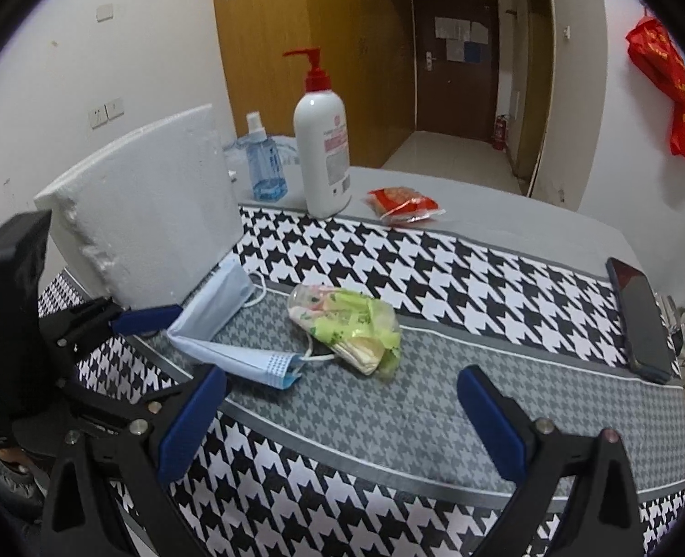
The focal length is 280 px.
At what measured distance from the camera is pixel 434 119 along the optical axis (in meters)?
3.115

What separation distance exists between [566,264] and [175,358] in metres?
0.404

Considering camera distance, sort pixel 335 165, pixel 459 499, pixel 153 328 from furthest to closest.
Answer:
pixel 335 165 > pixel 153 328 > pixel 459 499

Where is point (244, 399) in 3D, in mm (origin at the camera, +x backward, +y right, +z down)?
(-173, -68, 83)

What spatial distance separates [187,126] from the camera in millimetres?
192

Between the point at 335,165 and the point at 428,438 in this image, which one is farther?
the point at 335,165

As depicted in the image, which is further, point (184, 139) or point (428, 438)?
point (184, 139)

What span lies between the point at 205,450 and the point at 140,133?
235mm

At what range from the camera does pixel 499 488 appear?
0.111m

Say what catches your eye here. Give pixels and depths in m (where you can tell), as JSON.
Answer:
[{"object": "red snack packet", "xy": [404, 205], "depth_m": 0.293}, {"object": "blue spray bottle", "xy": [265, 166], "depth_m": 0.351}, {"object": "dark phone", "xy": [642, 318]}, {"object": "crumpled green plastic packet", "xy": [349, 327], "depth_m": 0.177}, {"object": "white pump bottle", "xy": [322, 157], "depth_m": 0.277}, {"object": "mask", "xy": [221, 304], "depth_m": 0.205}]

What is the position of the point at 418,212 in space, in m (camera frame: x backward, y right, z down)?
(-0.294, 0.083, -0.073)

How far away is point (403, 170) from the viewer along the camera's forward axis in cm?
228.5

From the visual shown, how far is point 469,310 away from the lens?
214mm

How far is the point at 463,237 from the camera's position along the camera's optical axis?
28.3 centimetres

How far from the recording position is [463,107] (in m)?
2.838

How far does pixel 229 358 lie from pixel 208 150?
199 mm

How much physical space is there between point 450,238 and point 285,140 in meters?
1.321

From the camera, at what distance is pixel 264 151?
0.336 m
